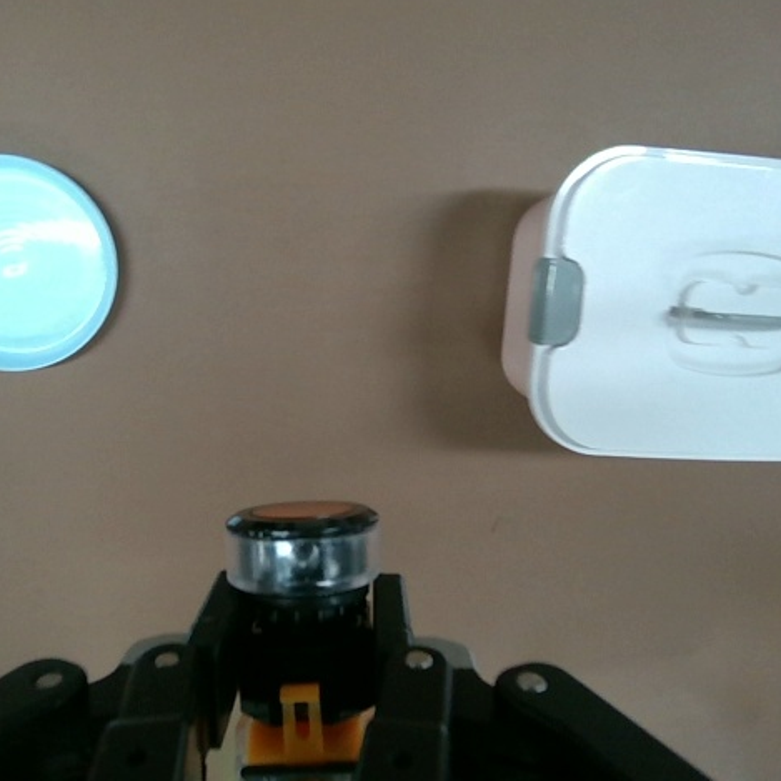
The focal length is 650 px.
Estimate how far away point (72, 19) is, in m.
0.55
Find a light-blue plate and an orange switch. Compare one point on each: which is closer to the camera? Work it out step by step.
Light-blue plate: at (5, 262), depth ≈ 57.1 cm
Orange switch: at (302, 557), depth ≈ 13.8 cm
Depths: 13.8 < 57.1
Closer to the camera: orange switch
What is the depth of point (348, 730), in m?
0.14
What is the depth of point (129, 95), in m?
0.56
